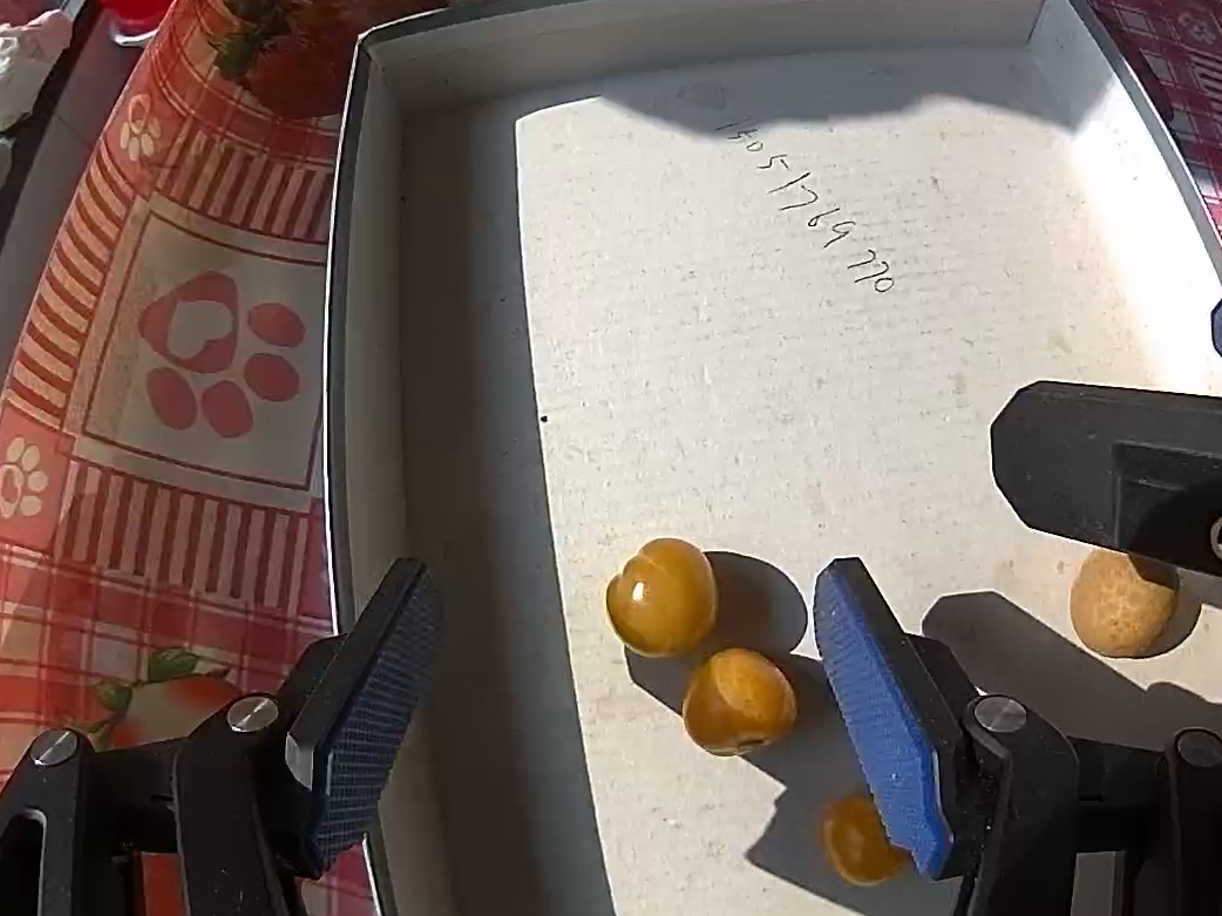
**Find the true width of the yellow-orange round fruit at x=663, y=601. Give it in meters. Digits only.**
0.021

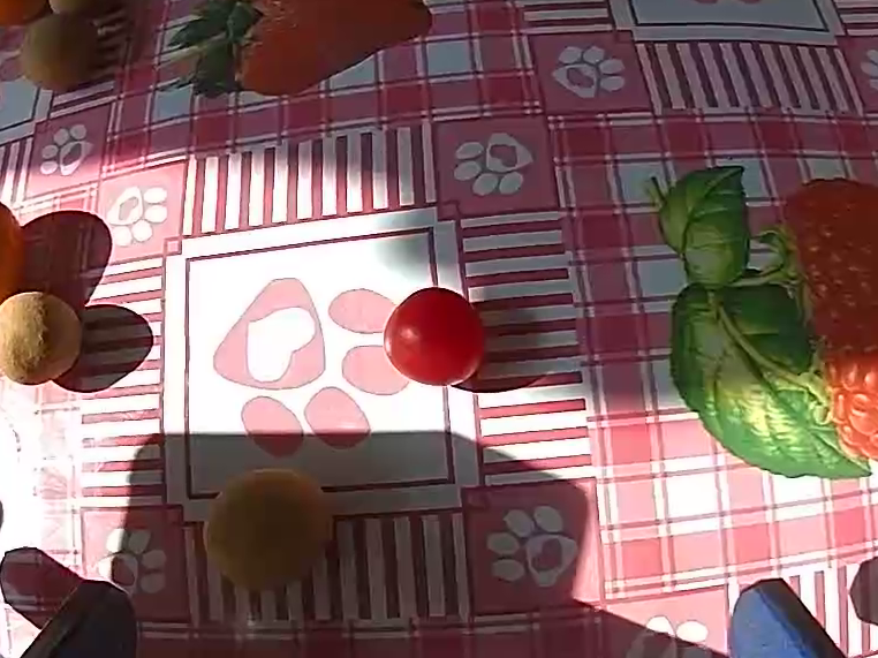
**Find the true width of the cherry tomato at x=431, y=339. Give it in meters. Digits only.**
0.021

